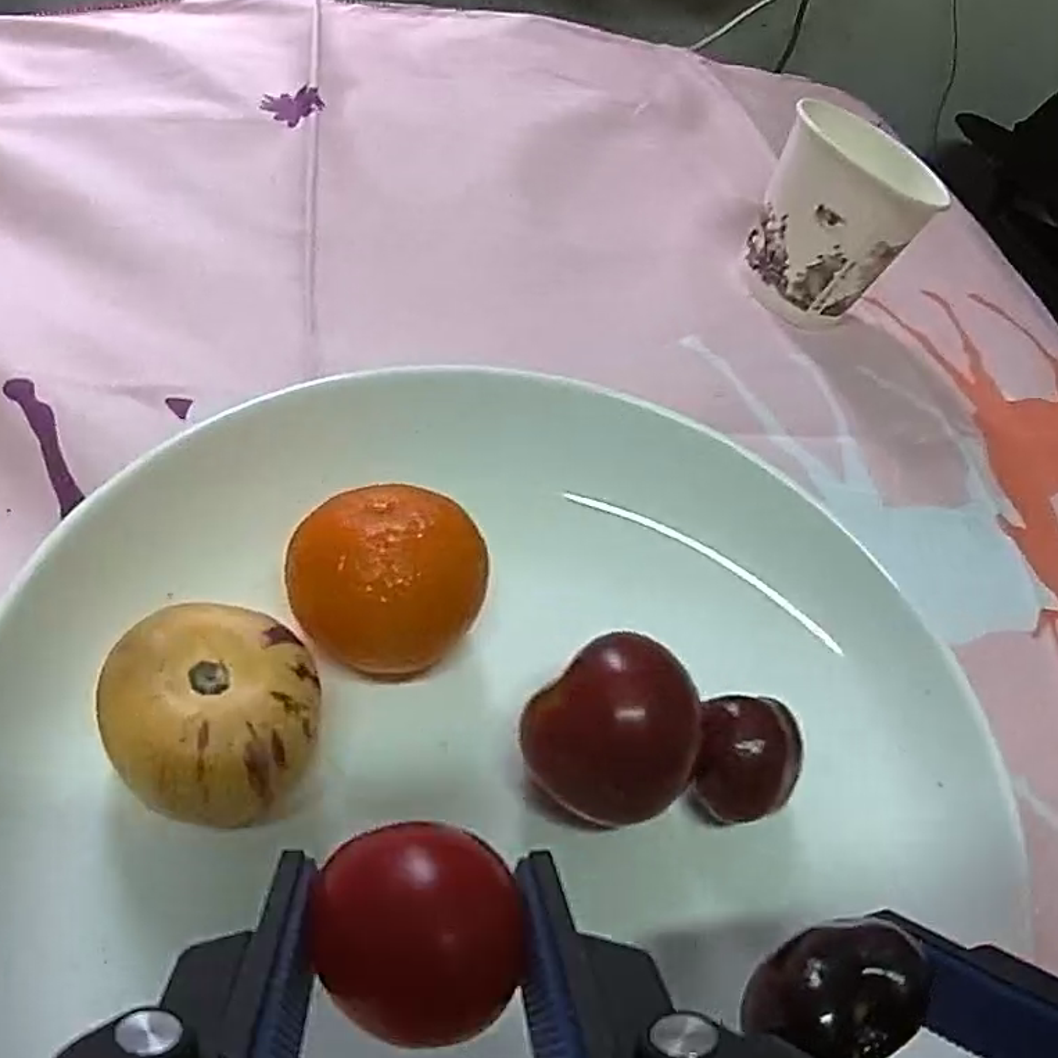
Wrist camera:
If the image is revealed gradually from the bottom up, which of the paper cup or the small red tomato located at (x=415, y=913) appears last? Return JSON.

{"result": "the paper cup"}

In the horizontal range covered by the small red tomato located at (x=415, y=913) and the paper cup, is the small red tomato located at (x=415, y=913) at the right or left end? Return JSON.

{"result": "left"}

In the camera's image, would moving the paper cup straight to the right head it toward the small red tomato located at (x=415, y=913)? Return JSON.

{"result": "no"}

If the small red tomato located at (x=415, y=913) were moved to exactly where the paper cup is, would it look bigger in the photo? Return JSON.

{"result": "no"}

